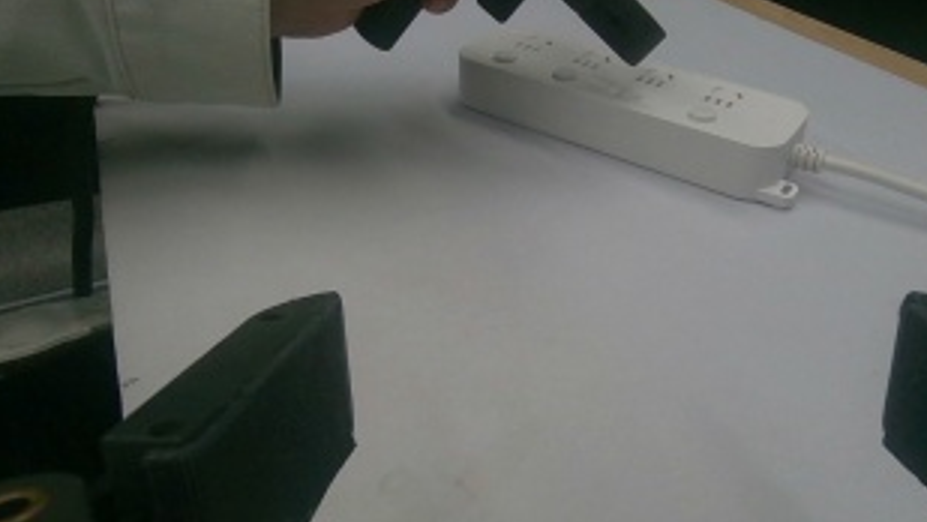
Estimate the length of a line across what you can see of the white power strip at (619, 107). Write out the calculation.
Physical size ≈ 19.3 cm
Opposite edges: (461, 62), (787, 155)
Size in the image = √((787 − 461)² + (155 − 62)²) = 339 px
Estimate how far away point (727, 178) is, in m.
0.327
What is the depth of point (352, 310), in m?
0.256
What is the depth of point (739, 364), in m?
0.243
